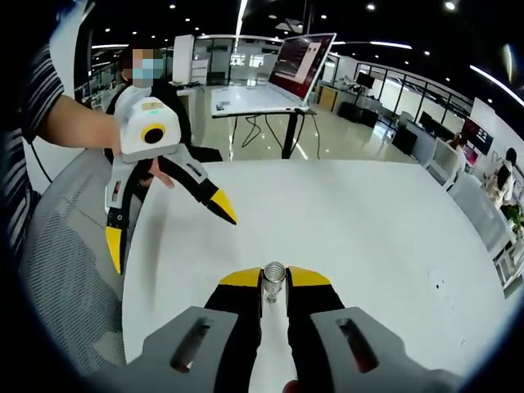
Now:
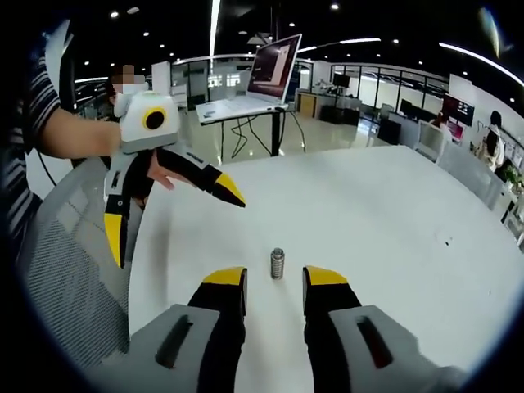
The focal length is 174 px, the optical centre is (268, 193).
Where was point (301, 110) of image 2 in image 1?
[321, 103]
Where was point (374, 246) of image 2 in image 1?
[366, 282]
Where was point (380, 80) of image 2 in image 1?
[404, 87]
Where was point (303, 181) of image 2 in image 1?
[311, 195]
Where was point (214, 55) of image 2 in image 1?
[241, 35]
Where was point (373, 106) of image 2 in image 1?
[393, 111]
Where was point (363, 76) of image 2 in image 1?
[387, 80]
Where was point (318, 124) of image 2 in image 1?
[336, 119]
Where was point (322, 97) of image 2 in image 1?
[344, 93]
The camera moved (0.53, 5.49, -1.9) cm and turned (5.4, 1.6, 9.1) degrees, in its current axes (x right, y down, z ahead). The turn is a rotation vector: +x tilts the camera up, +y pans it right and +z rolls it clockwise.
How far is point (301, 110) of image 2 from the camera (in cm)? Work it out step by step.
Match in image 1: (321, 103)
Lens distortion: too large to triangulate
Estimated depth ≈ 493.8 cm
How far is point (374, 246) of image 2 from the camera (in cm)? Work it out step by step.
Match in image 1: (366, 282)
Lens distortion: too large to triangulate
Estimated depth ≈ 24.4 cm
